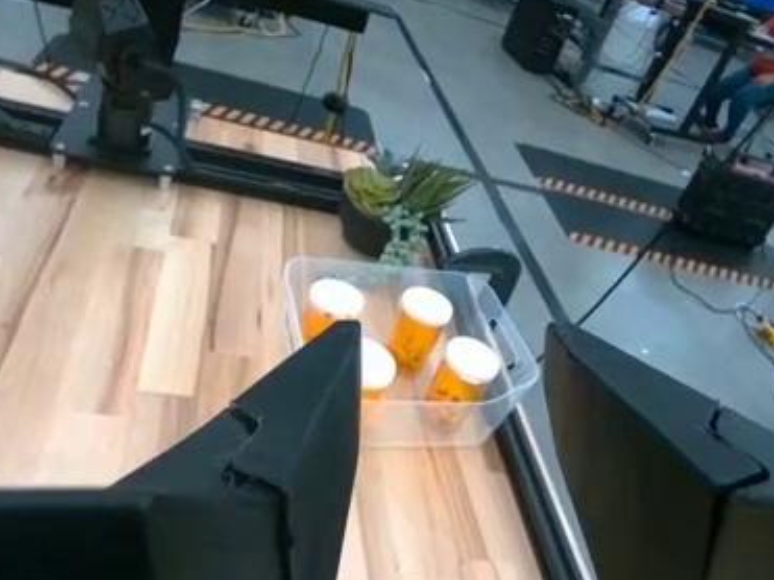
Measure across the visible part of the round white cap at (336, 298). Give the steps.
Physical span: about 4.4 cm
Endpoints: (309, 289), (361, 306)
Apparent span = sqrt((361 - 309)^2 + (306 - 289)^2) = 55 px
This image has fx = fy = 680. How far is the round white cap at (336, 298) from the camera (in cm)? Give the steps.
Distance from the camera = focal length * physical span / apparent span = 680 * 4.4 / 55 = 54.4 cm
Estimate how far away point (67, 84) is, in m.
0.833
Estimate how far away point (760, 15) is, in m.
4.565
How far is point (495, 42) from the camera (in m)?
5.525
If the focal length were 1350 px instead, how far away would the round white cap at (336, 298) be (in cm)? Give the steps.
Distance from the camera = focal length * physical span / apparent span = 1350 * 4.4 / 55 = 108.0 cm
